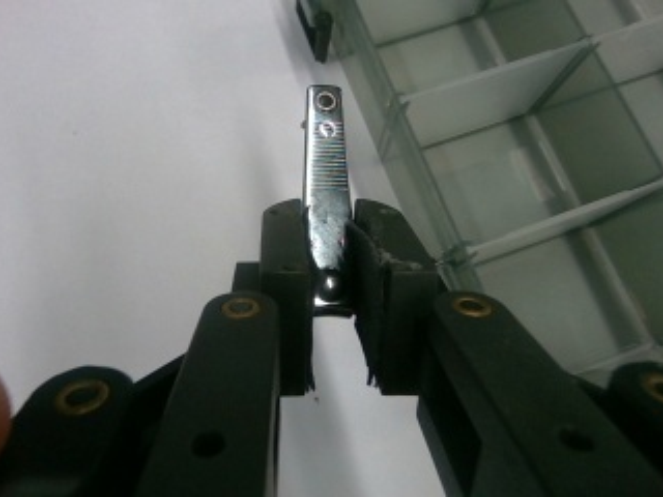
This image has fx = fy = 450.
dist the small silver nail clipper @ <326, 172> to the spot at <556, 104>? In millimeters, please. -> approx 103 mm
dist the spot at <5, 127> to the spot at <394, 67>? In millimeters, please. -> approx 161 mm
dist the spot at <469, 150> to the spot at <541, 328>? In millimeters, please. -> approx 70 mm
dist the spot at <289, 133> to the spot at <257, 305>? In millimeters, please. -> approx 115 mm
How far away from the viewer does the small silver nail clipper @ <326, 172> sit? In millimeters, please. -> 112 mm or so.
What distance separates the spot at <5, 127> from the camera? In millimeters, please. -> The camera is 173 mm from the spot at <5, 127>.
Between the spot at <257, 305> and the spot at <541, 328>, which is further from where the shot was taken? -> My answer is the spot at <541, 328>.
